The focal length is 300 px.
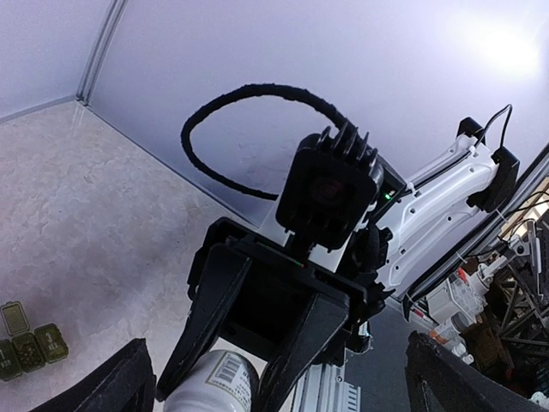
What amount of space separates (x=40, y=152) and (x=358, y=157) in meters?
0.56

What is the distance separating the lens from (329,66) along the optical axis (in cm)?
54.8

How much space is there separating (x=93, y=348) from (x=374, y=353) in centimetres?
50.5

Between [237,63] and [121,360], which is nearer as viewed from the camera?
[121,360]

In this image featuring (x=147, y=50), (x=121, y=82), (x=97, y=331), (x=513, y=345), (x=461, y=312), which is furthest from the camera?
(x=513, y=345)

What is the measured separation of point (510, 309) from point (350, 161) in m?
4.24

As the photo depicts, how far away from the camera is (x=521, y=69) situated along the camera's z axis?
0.45 m

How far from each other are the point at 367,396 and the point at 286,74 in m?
0.63

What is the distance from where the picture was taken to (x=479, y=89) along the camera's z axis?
0.49 m

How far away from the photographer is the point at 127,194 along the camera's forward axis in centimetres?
49.8

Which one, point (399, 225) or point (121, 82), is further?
point (121, 82)

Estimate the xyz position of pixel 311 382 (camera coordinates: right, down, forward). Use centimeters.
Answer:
(5.7, 27.5, 41.9)

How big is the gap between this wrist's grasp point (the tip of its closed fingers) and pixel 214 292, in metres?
0.05

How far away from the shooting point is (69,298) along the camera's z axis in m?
0.31

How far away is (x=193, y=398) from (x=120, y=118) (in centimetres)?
76.4

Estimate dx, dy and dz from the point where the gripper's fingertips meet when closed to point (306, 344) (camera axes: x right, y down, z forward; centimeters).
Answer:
(1.2, 0.9, 2.9)

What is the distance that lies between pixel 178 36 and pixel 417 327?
3.023 ft

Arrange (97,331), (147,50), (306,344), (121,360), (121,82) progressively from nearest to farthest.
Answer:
(121,360), (306,344), (97,331), (147,50), (121,82)

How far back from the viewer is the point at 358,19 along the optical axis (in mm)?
493

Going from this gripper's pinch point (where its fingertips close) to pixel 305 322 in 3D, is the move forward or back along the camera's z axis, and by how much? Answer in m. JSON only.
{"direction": "forward", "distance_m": 0.036}

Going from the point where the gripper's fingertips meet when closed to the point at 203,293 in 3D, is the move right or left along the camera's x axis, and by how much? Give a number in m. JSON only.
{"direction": "left", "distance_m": 0.033}

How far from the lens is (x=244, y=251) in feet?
0.51

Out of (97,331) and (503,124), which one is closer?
(97,331)

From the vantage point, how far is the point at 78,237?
1.235 feet

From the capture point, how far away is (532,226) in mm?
553

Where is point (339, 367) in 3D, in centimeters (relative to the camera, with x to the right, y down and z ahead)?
(11.1, 27.9, 46.7)

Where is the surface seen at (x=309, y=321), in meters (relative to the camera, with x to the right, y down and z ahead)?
(0.015, 0.052, 0.131)
